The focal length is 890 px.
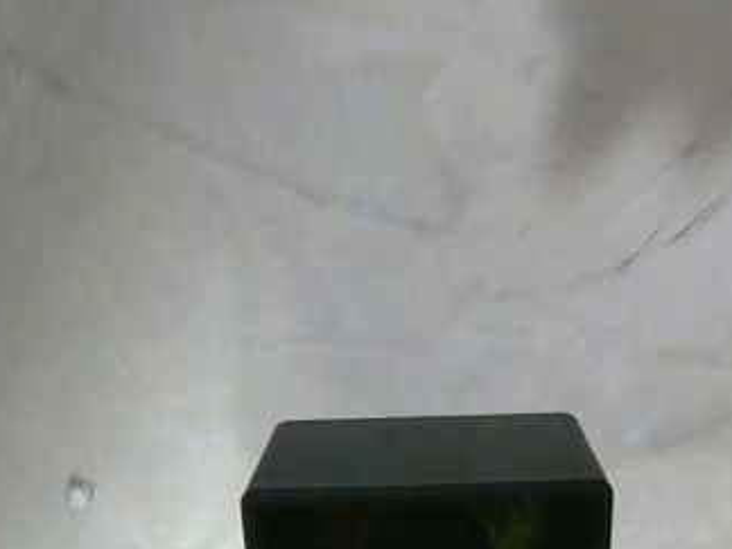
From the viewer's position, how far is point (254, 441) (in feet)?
0.42

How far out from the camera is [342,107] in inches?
4.77

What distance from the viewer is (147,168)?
0.404ft

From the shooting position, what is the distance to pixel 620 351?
0.12m

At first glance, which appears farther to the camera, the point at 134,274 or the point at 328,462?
the point at 134,274

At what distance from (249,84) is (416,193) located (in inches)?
1.04

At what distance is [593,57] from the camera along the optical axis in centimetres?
11.9

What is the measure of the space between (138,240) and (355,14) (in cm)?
4.2

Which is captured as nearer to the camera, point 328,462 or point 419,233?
point 328,462

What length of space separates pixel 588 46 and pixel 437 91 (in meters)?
0.02

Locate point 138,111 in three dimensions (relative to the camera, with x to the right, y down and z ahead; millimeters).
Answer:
(-30, -21, 122)

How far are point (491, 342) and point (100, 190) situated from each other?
0.06 m

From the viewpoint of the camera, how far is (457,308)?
124mm

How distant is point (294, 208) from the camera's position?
0.404 feet

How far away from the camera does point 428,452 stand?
3.27 inches

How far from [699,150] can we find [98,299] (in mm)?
85

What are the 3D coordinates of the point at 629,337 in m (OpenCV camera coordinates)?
(0.037, 0.009, 0.124)

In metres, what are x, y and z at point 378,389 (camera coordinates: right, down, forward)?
(0.002, 0.016, 0.126)

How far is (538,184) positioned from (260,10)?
43 mm

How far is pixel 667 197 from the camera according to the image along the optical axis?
12.1 cm

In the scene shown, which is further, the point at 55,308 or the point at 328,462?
the point at 55,308
